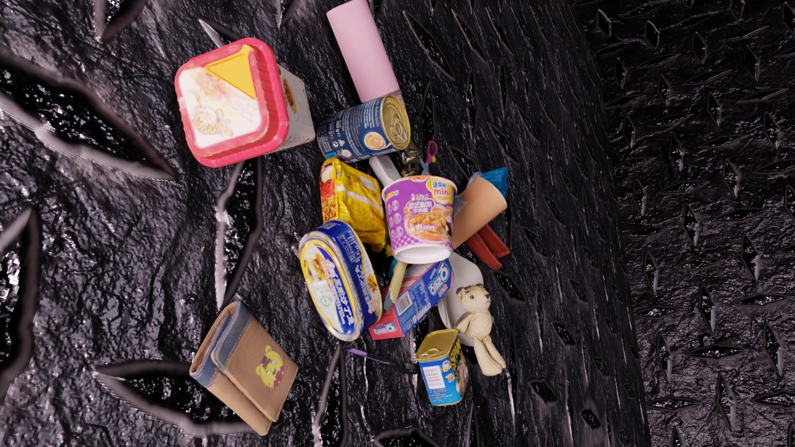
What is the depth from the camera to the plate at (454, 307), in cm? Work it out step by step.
Opposite edges: (473, 263), (461, 342)
Real span across the view ≈ 14.6 cm
Span in pixels = √((473 - 461)² + (342 - 263)²) = 80 px
Focal length ≈ 570 px
Distance from the camera = focal length × real span / span in pixels = 570 × 14.6 / 80 = 104.0 cm
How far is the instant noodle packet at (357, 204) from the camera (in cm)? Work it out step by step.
Opposite edges: (324, 161), (381, 251)
Real span across the view ≈ 14.9 cm
Span in pixels = √((381 - 324)² + (251 - 161)²) = 107 px
Distance from the camera = focal length × real span / span in pixels = 570 × 14.9 / 107 = 79.4 cm
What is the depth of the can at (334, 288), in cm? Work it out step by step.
Opposite edges: (316, 228), (361, 333)
Real span across the view ≈ 14.3 cm
Span in pixels = √((361 - 316)² + (333 - 228)²) = 114 px
Distance from the camera = focal length × real span / span in pixels = 570 × 14.3 / 114 = 71.5 cm
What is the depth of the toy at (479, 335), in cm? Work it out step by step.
Opposite edges: (466, 285), (488, 376)
Real span across the view ≈ 15.8 cm
Span in pixels = √((488 - 466)² + (376 - 285)²) = 94 px
Distance from the camera = focal length × real span / span in pixels = 570 × 15.8 / 94 = 95.8 cm
